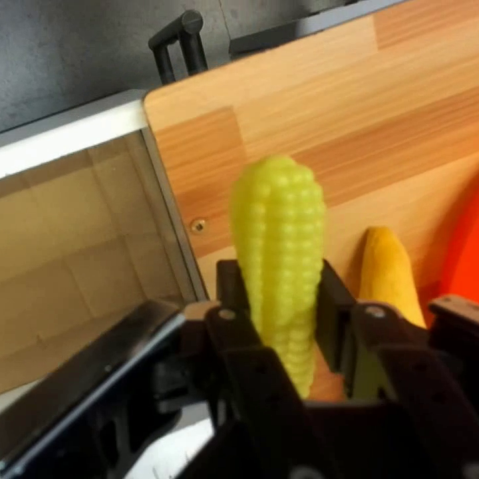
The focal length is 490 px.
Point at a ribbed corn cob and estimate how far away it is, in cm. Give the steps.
Pixel: (277, 193)
Opposite edges: (242, 274), (319, 278)
Size in pixels = √((319 − 242)² + (278 − 274)²) = 77 px
Physical size ≈ 2.3 cm
Distance = focal length × physical size / size in pixels = 490 × 2.3 / 77 = 14.6 cm
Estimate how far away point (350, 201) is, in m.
0.254
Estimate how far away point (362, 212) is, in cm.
25.8
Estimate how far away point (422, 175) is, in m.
0.257
